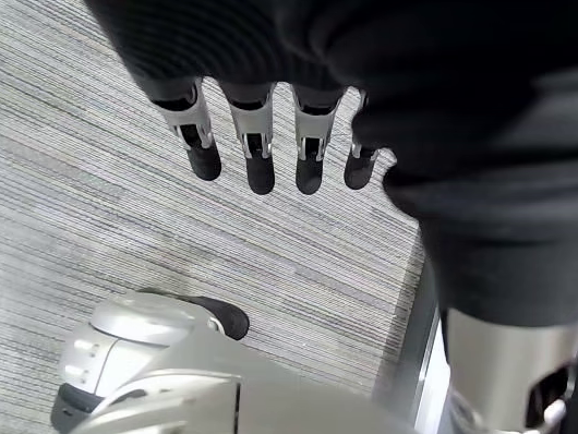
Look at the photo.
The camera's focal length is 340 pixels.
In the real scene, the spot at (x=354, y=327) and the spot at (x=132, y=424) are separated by 20.6 inches, point to point.
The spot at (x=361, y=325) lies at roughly 22.0 inches from the camera.
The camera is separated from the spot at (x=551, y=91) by 1.6 inches.
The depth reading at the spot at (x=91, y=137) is 19.1 inches.
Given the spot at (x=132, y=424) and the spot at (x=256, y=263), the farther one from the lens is the spot at (x=256, y=263).
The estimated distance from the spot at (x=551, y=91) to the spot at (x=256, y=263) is 19.7 inches.
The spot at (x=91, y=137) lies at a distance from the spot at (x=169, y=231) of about 6.3 inches.
